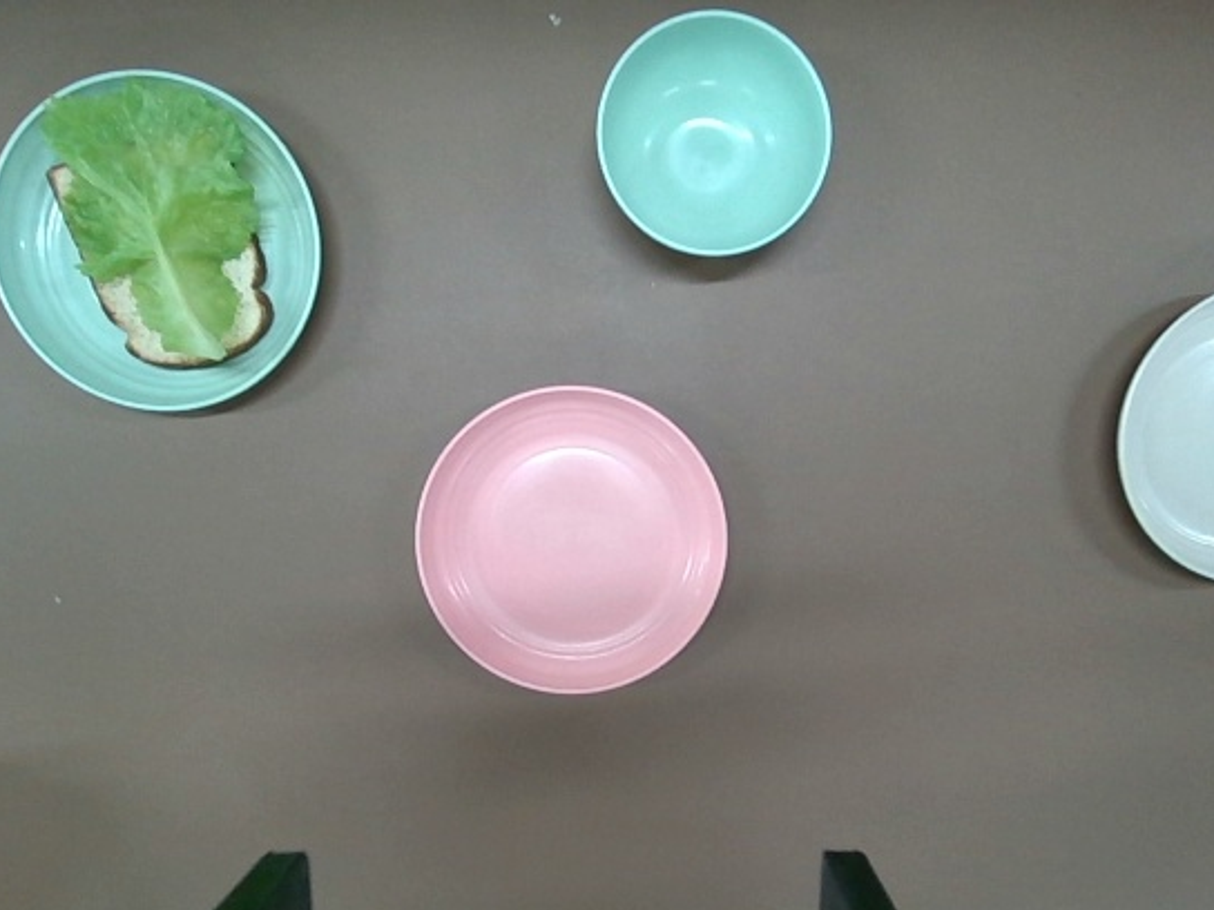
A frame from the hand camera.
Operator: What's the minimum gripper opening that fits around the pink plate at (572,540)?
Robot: 19.9 cm
